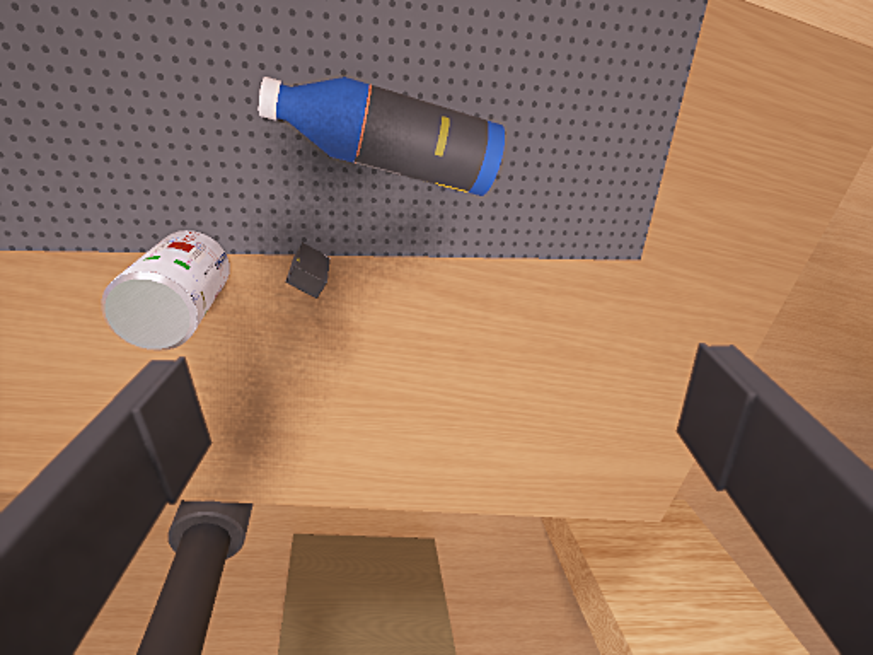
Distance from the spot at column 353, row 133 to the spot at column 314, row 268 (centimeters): 12 cm
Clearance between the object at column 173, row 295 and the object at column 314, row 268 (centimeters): 6 cm
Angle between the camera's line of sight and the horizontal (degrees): 62°
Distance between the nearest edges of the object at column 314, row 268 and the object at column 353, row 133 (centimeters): 9 cm
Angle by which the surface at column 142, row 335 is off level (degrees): 1°
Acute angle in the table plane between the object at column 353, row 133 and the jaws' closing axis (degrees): 17°
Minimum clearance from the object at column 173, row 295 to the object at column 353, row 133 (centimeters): 12 cm
